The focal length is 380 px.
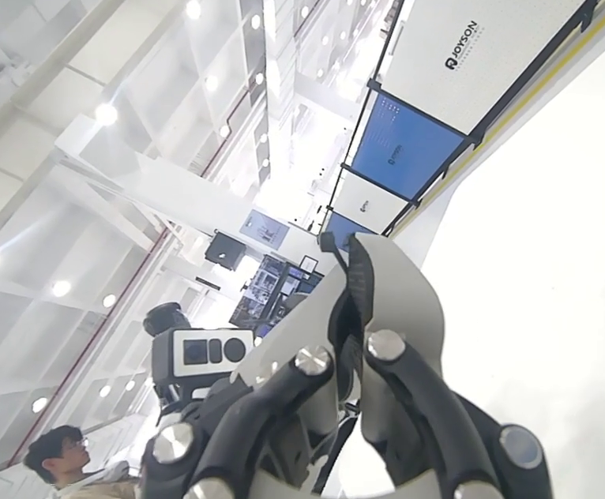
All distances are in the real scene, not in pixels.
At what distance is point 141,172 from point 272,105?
10.885ft

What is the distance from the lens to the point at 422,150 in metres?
3.217

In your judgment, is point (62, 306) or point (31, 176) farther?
point (62, 306)

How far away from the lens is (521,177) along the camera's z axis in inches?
16.12

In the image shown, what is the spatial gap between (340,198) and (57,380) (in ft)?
23.536

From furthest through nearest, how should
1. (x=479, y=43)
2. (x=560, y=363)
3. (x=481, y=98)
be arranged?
(x=481, y=98) > (x=479, y=43) > (x=560, y=363)

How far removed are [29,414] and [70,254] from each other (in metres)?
3.388

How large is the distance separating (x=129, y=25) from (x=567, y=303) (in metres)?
6.771

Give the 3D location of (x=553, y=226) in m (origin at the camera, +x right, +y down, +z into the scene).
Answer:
(0.235, -0.021, 0.297)

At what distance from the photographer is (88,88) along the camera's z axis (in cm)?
540.9

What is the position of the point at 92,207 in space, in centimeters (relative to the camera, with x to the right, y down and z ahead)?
(-344.5, -69.1, 668.4)

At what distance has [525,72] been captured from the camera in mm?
2194

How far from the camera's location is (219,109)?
308.05 inches

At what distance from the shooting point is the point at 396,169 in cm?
362.3

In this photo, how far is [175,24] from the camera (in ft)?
20.845

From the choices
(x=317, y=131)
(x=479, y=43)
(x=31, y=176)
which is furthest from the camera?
(x=317, y=131)

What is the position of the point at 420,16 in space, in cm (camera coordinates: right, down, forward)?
(79.2, -150.0, 227.0)

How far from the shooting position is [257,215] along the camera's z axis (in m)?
5.683

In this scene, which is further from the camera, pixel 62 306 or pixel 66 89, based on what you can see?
pixel 62 306

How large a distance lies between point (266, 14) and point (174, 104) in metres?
2.588

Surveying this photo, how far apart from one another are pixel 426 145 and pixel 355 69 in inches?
213.70

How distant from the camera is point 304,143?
309.94 inches
